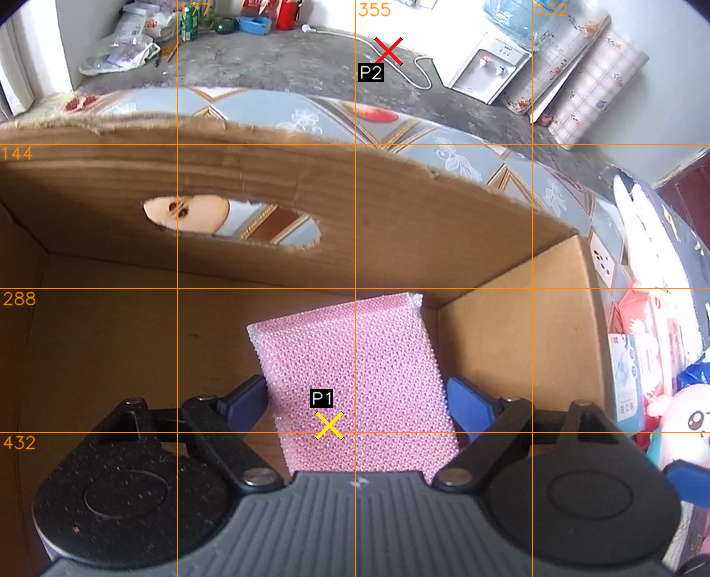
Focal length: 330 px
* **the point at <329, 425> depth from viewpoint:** 13.9 cm
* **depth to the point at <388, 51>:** 117.5 cm
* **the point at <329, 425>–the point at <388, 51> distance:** 156.5 cm
